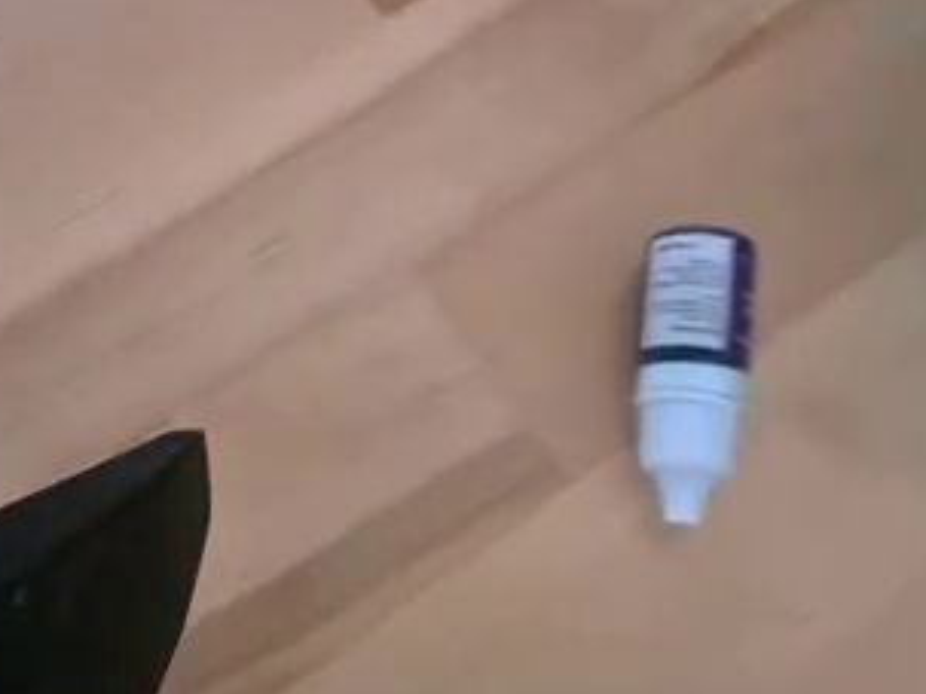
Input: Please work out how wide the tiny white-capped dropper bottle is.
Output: 1.6cm
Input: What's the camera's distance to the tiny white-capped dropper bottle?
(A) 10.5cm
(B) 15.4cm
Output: B
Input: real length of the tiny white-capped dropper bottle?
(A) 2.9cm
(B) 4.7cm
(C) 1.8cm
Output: B
